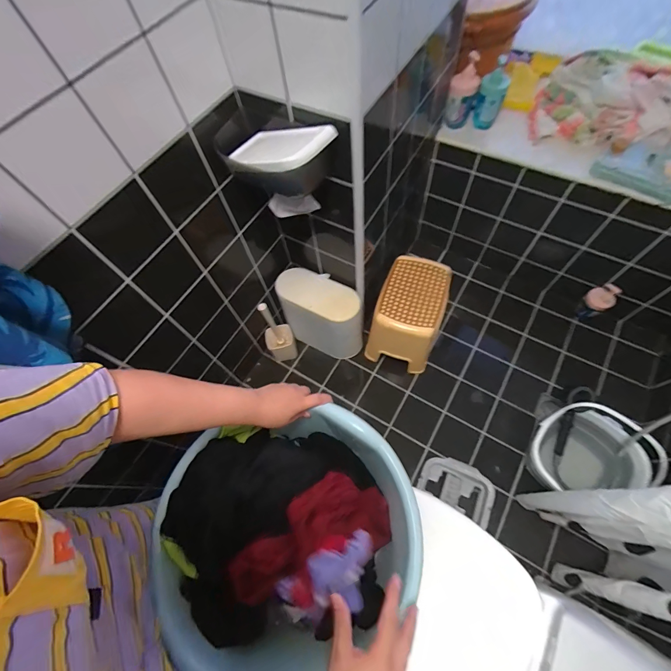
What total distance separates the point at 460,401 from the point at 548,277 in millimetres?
634

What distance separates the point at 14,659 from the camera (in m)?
0.202

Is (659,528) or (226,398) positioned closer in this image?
(226,398)

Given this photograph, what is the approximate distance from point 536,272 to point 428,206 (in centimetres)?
52.3

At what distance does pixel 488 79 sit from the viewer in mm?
981

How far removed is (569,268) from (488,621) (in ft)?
3.828

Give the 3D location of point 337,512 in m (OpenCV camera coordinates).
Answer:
(0.003, 0.301, 0.565)

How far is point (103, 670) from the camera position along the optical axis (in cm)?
25.3

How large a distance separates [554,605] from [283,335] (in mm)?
1050

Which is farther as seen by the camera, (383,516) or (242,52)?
(242,52)

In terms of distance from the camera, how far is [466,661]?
0.618 metres

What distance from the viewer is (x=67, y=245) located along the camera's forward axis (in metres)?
0.762

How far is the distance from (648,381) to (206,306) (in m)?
1.563

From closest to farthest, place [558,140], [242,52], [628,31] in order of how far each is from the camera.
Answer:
1. [242,52]
2. [558,140]
3. [628,31]

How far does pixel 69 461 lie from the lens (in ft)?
1.074

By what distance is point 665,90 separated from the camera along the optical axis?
0.952m

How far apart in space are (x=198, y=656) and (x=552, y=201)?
145.4 centimetres

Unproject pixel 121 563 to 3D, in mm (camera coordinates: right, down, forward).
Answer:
(-316, 337, 488)

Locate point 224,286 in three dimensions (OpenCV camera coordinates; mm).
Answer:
(-363, -159, 1080)

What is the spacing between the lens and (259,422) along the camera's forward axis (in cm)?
54.5

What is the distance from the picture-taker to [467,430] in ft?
3.961

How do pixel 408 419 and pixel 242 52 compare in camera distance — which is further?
pixel 408 419

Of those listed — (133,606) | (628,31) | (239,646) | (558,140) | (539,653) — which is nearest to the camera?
(133,606)
